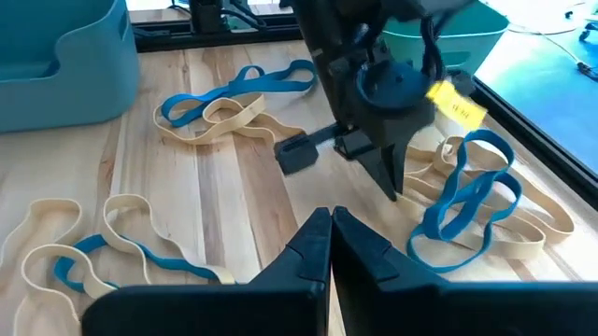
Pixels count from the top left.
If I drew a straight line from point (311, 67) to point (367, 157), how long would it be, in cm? approx. 26.4cm
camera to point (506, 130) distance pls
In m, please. approx. 0.412m
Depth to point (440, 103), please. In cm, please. approx. 20.2cm
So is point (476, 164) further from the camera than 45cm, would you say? no
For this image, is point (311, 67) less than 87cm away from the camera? yes
